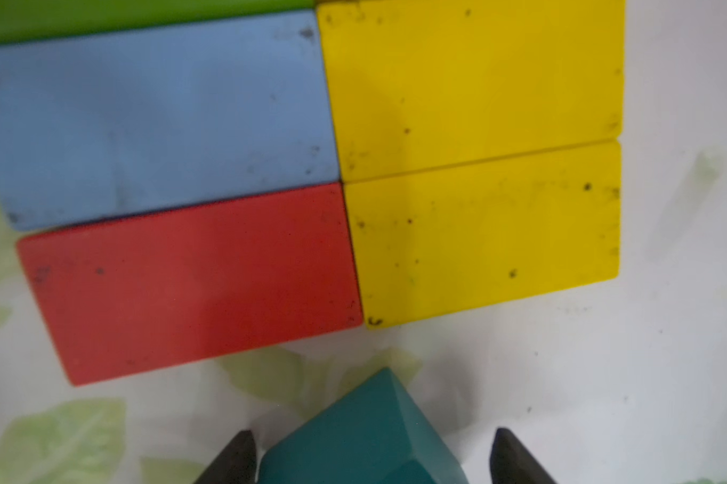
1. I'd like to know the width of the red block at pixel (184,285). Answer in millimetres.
29 millimetres
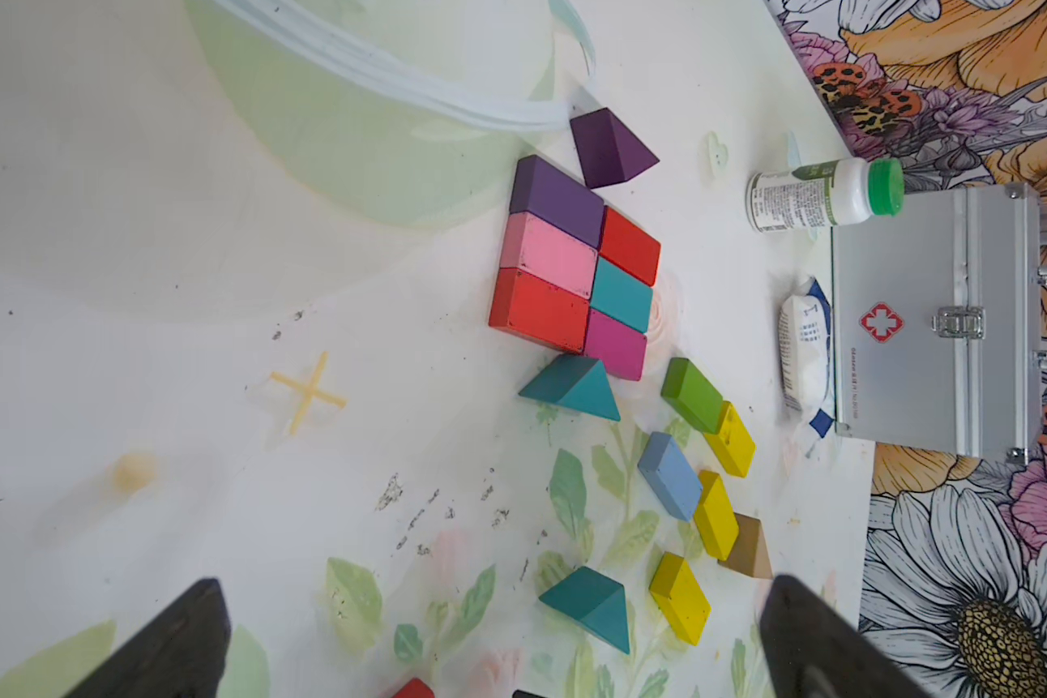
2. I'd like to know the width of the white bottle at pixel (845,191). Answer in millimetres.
48 millimetres
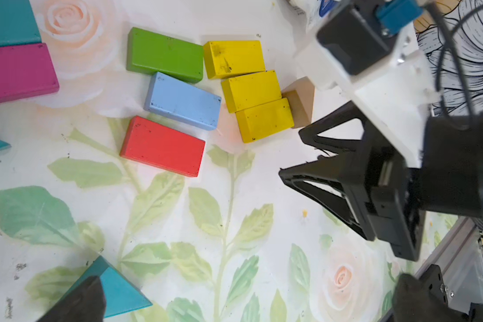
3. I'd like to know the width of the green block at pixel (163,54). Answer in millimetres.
30 millimetres
